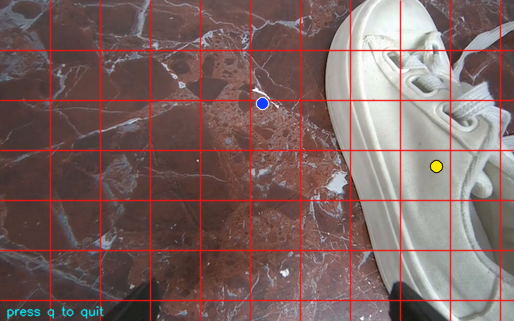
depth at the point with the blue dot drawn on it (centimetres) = 21.2
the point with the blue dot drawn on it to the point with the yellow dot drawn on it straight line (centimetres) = 13.4
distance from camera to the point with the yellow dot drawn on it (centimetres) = 14.7
